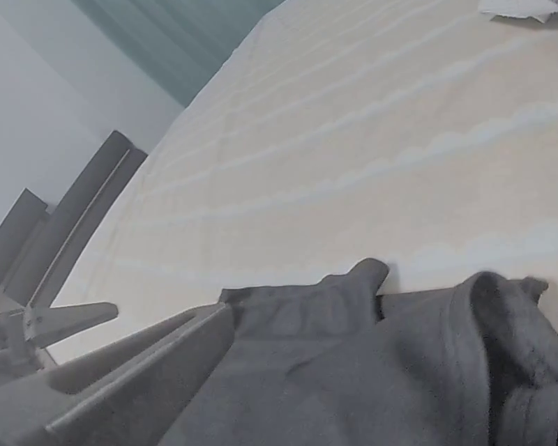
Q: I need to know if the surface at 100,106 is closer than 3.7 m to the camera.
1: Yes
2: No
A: 1
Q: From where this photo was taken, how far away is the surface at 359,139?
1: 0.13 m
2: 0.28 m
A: 2
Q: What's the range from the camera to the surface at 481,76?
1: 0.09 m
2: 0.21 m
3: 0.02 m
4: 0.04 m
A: 2
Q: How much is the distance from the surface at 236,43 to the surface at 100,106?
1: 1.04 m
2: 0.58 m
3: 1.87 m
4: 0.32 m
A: 1
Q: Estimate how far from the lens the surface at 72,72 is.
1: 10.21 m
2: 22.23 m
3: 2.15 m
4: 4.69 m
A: 3
